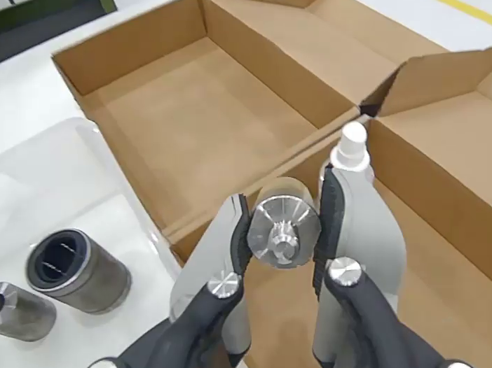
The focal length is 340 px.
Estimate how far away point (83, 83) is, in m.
0.441
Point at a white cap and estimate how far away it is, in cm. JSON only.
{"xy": [352, 144], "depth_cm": 20.7}
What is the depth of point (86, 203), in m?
0.350
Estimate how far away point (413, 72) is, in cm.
31.1
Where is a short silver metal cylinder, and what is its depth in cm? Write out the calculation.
Pixel: (85, 272)
Edge pixels: (34, 249), (127, 292)
Span in pixels = √((127 − 34)² + (292 − 249)²) = 102 px
Physical span ≈ 8.1 cm
Distance = focal length × physical span ÷ span in pixels = 340 × 8.1 ÷ 102 = 27.0 cm
